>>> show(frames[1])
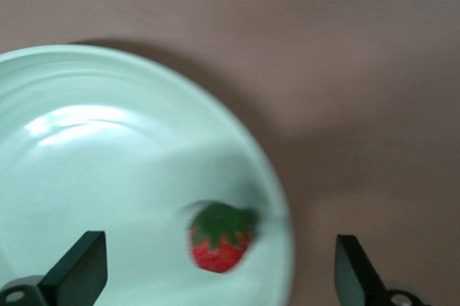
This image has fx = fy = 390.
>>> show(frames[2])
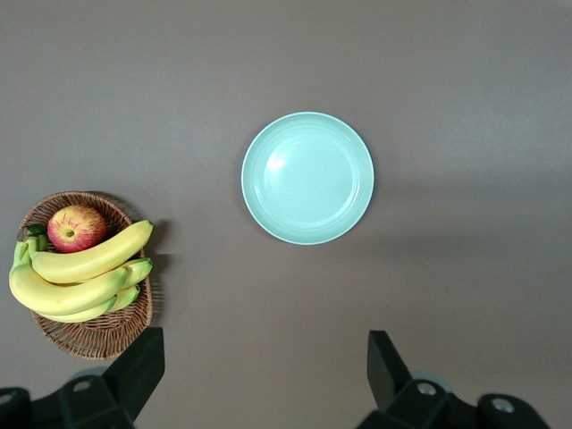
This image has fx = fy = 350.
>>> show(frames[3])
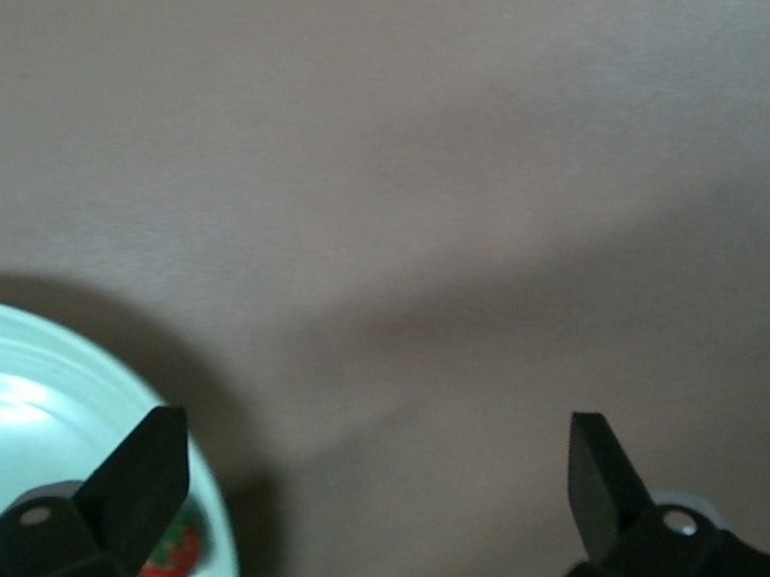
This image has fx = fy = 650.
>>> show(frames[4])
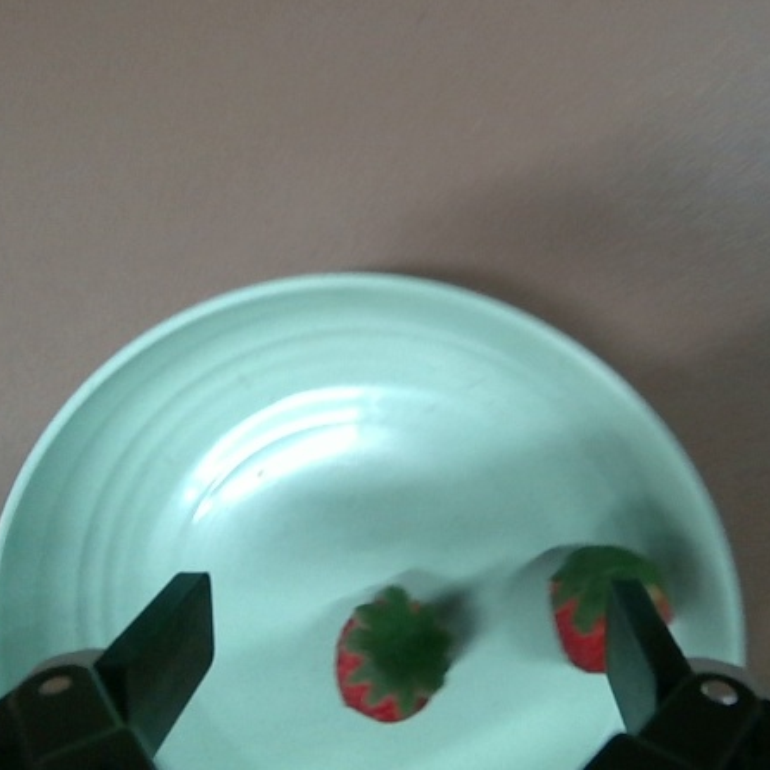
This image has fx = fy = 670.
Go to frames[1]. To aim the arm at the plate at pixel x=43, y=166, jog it 9.4 cm left and 3.0 cm up.
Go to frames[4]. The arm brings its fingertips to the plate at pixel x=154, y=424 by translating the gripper 7.2 cm left, 4.3 cm up and 2.4 cm forward.
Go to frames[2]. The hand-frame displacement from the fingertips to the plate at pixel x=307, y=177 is 3.9 cm right, 9.2 cm up and 38.3 cm forward.
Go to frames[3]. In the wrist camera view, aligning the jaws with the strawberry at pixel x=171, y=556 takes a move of 6.8 cm left and 5.2 cm down.
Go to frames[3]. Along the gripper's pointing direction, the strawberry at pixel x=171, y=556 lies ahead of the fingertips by 3.3 cm.
